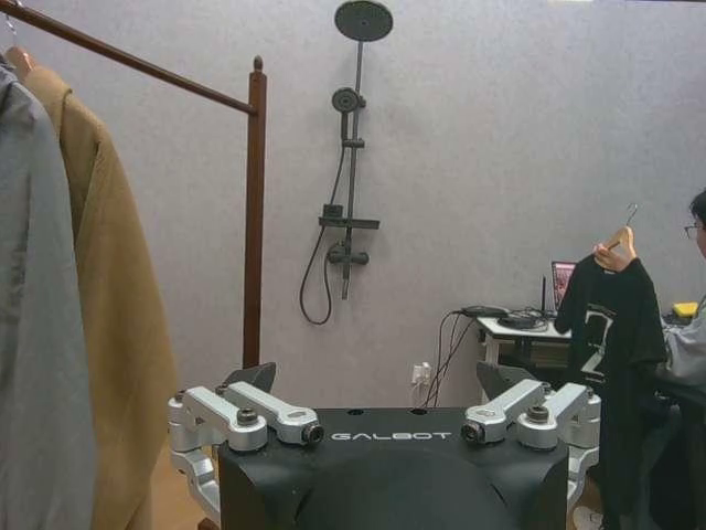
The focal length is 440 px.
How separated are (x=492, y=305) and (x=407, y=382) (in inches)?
21.87

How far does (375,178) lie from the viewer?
2043 millimetres

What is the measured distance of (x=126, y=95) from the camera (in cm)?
205.1

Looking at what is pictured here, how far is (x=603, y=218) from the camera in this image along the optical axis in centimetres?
202.6

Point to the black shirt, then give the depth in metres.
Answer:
[613, 331], 1.257 metres

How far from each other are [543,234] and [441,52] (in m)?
0.964

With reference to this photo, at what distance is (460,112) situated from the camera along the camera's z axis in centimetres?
200.0

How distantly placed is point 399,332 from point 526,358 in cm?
63.7

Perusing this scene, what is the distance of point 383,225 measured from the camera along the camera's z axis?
2062 mm

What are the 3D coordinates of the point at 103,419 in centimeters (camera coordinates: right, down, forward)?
(-34.7, 20.4, 59.8)

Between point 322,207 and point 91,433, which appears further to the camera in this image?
point 322,207

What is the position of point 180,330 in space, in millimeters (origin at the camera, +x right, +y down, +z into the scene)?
(-860, 292, 2146)

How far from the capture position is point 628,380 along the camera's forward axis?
3.982 feet

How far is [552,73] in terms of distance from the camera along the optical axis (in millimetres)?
1971

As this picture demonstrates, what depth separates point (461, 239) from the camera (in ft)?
6.745

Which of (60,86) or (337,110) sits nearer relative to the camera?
(60,86)

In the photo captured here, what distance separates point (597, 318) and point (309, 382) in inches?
52.40
